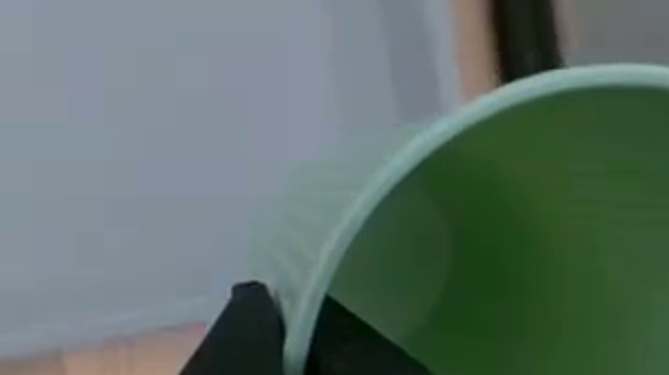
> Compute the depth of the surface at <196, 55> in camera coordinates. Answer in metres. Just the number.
0.268
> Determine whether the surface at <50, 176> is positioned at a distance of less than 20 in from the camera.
yes
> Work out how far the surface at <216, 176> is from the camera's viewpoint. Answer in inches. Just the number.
10.7
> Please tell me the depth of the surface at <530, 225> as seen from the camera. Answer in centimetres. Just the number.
15.3
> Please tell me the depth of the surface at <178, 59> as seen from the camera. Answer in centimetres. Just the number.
26.6
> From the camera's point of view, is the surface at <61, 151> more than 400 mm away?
no
